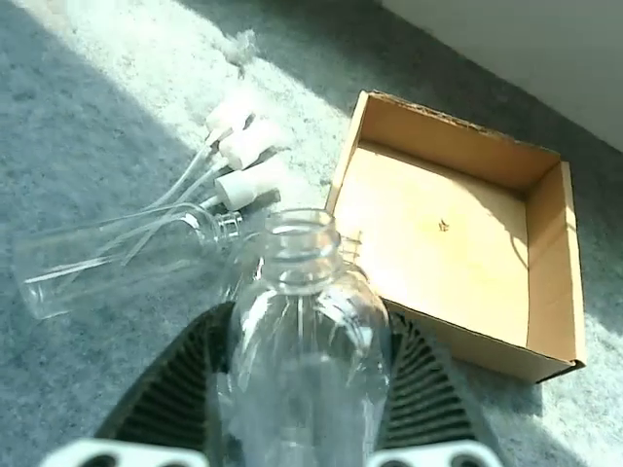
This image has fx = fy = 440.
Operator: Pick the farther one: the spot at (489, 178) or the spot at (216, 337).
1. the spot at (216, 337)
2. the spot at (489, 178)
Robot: 2. the spot at (489, 178)
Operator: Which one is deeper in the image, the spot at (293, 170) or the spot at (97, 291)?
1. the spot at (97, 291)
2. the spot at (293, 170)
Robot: 2. the spot at (293, 170)
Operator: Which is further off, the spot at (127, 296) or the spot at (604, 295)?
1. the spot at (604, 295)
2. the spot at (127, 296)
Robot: 1. the spot at (604, 295)
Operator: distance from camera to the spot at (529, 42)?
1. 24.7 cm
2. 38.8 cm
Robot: 2. 38.8 cm
